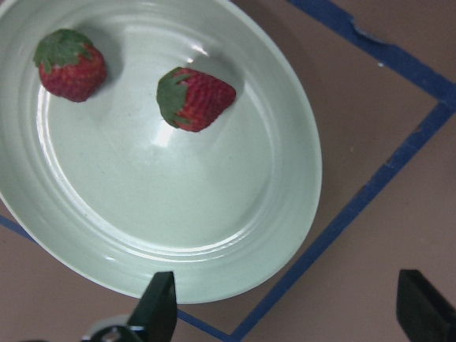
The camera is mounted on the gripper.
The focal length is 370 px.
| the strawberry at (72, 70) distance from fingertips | 13.8 cm |
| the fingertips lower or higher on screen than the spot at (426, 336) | higher |
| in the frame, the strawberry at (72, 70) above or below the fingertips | above |
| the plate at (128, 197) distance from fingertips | 12.5 cm |
